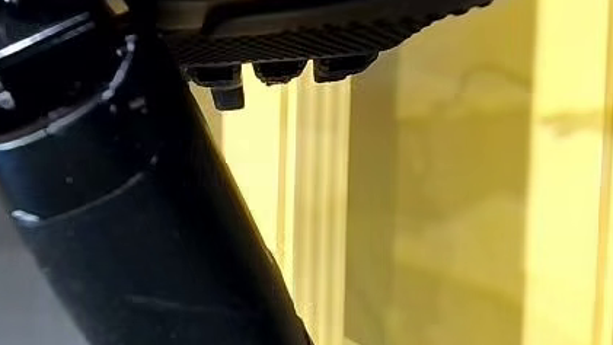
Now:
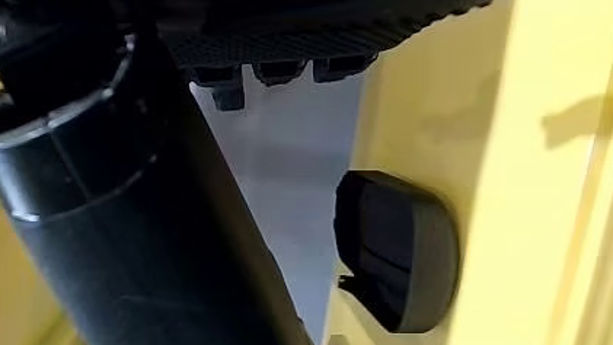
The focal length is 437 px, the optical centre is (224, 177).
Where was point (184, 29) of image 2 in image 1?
on the gripper
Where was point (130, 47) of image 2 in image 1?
on the gripper
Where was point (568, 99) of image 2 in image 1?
[254, 174]
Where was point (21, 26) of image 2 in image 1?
on the gripper
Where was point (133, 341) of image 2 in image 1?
on the gripper
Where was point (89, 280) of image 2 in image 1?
on the gripper
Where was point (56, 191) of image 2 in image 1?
on the gripper
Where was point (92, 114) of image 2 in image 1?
on the gripper
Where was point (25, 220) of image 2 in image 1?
on the gripper
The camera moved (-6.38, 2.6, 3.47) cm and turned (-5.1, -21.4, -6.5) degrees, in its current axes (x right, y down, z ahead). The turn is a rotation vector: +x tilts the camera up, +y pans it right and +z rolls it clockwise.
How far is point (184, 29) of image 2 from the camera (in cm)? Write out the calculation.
Match in image 1: it moves with the camera, so can't triangulate
Estimated depth ≈ 6.5 cm
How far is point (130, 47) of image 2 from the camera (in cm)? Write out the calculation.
Match in image 1: it moves with the camera, so can't triangulate
Estimated depth ≈ 5.4 cm
